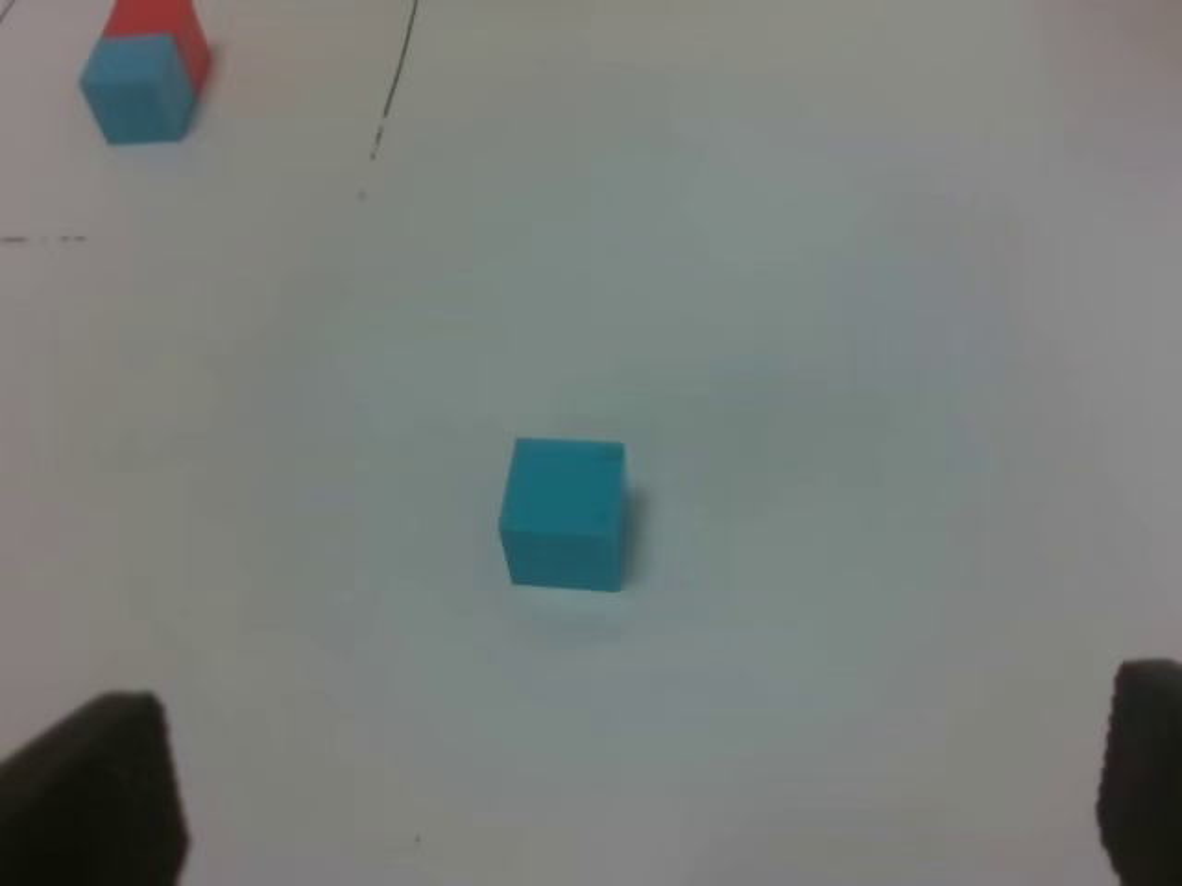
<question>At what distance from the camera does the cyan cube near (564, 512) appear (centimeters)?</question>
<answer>I'd say 38.5 cm.</answer>
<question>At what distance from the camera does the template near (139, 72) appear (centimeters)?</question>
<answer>I'd say 55.4 cm.</answer>
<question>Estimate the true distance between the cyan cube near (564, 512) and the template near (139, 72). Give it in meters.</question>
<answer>0.339 m</answer>
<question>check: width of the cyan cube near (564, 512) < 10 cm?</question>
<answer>yes</answer>
